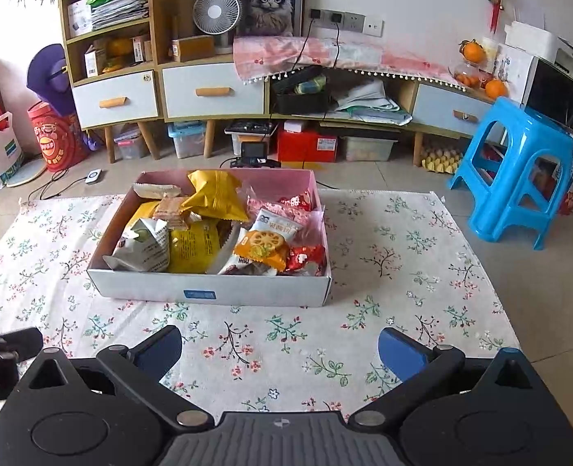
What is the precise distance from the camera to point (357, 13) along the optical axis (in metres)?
1.01

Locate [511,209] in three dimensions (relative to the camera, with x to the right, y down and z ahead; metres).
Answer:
(0.756, -0.095, 0.816)

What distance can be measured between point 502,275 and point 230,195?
912 millimetres

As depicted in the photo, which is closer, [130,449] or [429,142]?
[130,449]

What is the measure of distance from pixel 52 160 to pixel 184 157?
70.6 centimetres

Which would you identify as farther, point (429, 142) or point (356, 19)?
point (429, 142)

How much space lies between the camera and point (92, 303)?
0.972 feet

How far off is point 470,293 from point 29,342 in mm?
440

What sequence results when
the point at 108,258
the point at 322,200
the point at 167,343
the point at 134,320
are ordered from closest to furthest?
the point at 167,343 < the point at 108,258 < the point at 134,320 < the point at 322,200

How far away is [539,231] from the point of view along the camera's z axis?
0.87 m

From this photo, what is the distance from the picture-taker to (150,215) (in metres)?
0.34

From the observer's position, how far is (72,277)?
320 millimetres

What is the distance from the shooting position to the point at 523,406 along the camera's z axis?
45 mm

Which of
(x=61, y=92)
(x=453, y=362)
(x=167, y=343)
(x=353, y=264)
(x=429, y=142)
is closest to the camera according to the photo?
(x=453, y=362)

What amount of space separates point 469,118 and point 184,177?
1155 mm

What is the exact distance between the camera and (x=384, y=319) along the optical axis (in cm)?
30.1

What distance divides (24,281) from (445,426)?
1.580 ft

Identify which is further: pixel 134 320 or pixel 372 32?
pixel 372 32

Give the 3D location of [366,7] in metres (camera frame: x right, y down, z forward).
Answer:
(0.334, -0.962, 0.992)

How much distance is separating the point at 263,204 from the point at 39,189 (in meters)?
1.33

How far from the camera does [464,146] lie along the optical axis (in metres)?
1.30

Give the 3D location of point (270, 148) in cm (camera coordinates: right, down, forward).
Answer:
(-6.4, -34.1, 119.5)

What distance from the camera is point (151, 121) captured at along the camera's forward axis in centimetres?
109.7
